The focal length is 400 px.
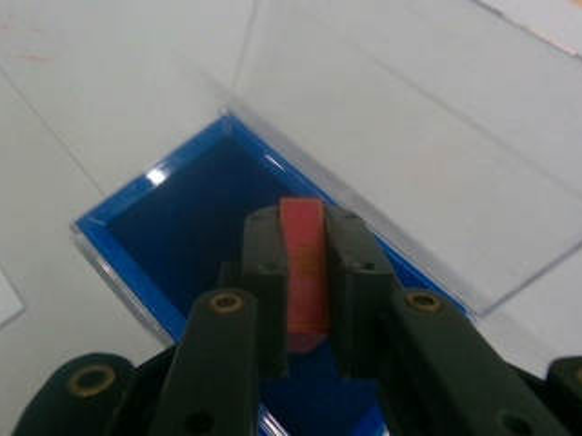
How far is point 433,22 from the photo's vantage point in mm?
246

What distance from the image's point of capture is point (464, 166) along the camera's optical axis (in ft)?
0.652

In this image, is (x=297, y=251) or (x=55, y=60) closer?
(x=297, y=251)

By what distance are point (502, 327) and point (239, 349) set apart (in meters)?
0.142

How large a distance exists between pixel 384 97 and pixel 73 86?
0.167m

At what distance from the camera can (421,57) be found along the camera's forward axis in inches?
9.12

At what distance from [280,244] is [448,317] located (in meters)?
0.036

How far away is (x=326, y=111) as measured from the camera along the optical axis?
208 mm

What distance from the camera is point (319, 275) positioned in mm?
93

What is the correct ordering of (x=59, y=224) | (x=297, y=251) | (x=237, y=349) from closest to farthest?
(x=237, y=349) < (x=297, y=251) < (x=59, y=224)

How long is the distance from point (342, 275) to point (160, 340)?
0.099m

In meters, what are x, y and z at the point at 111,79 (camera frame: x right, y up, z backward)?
(-0.097, 0.076, -0.208)

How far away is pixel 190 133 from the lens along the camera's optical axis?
19.5cm

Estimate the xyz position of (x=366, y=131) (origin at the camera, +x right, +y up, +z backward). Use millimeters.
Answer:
(38, 44, -204)

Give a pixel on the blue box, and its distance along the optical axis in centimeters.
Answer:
[171, 218], 15.6 centimeters

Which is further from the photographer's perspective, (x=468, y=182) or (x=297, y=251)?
(x=468, y=182)

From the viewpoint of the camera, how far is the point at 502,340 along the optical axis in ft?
0.531

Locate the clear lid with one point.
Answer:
(426, 137)

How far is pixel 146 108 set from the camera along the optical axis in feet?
0.658
